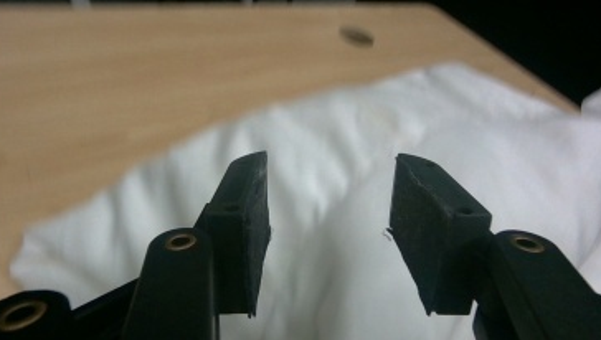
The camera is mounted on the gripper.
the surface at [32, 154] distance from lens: 0.23 meters
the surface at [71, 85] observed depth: 0.29 meters
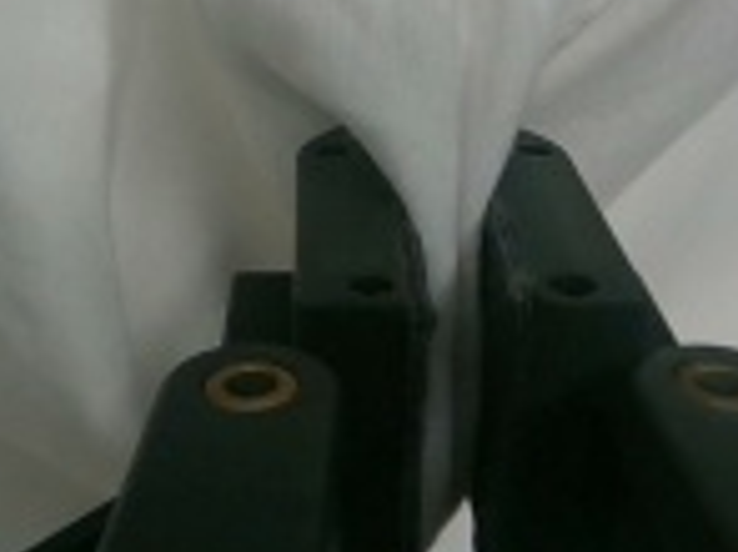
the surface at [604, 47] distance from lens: 0.14 meters
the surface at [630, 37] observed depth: 0.14 meters
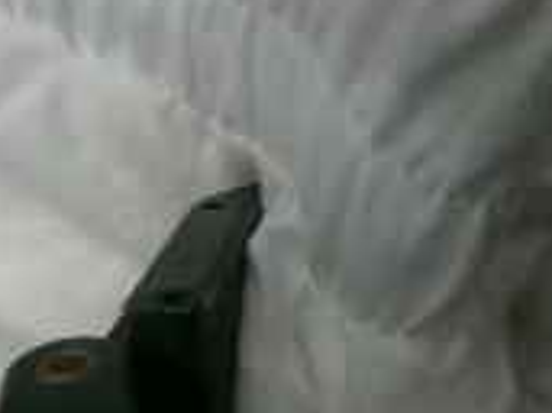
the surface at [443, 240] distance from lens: 0.09 meters
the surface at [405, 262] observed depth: 0.09 meters
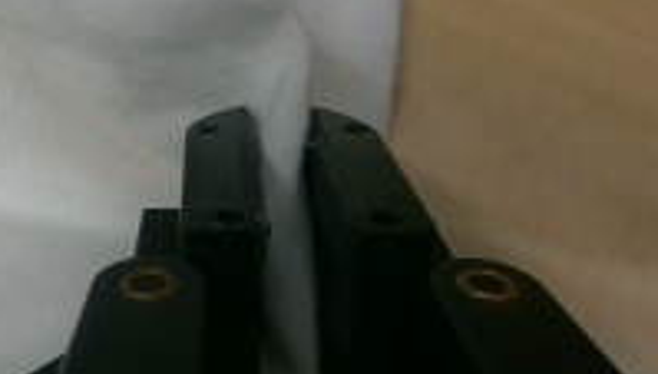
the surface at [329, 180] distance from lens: 0.09 meters
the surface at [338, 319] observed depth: 0.08 meters
